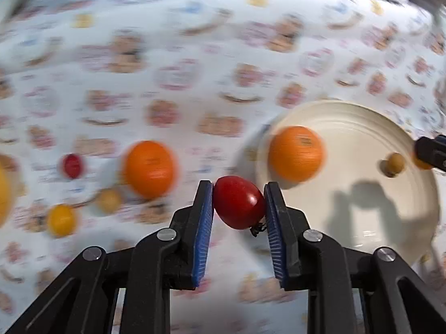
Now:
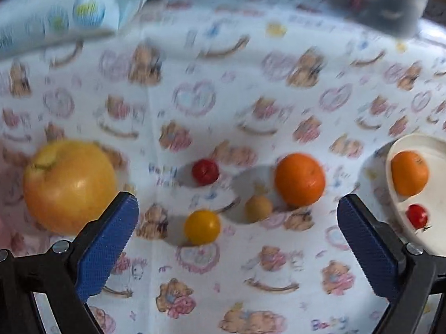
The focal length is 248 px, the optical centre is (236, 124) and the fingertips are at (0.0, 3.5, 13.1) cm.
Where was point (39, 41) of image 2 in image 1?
out of view
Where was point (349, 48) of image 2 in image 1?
[171, 19]
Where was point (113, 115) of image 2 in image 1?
out of view
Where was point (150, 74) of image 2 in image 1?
[3, 88]
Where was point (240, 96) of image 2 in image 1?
[71, 92]
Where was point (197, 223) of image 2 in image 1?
[56, 218]
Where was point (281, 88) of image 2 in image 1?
[107, 78]
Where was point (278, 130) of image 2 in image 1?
[127, 118]
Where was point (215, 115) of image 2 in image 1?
[61, 113]
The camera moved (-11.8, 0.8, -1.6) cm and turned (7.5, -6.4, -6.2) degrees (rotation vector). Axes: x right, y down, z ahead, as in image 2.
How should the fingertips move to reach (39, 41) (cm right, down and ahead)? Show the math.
Same point in image 1: out of view, so can't triangulate
Depth ≈ 14.2 cm
Right of the camera ≈ -15.6 cm
Down from the camera ≈ -6.6 cm
Offset = (right, down, depth) − fingertips = (-15.6, -6.6, 14.2) − (0.0, 3.5, 13.1) = (-15.6, -10.1, 1.1) cm
Would closing now pinch that exact spot? no
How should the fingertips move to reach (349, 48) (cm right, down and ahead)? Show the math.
Same point in image 1: (171, 19)
Lens distortion: too large to triangulate
Depth ≈ 19.2 cm
Right of the camera ≈ 9.8 cm
Down from the camera ≈ -6.6 cm
Offset = (right, down, depth) − fingertips = (9.8, -6.6, 19.2) − (0.0, 3.5, 13.1) = (9.8, -10.1, 6.1) cm
Would closing now pinch that exact spot? no
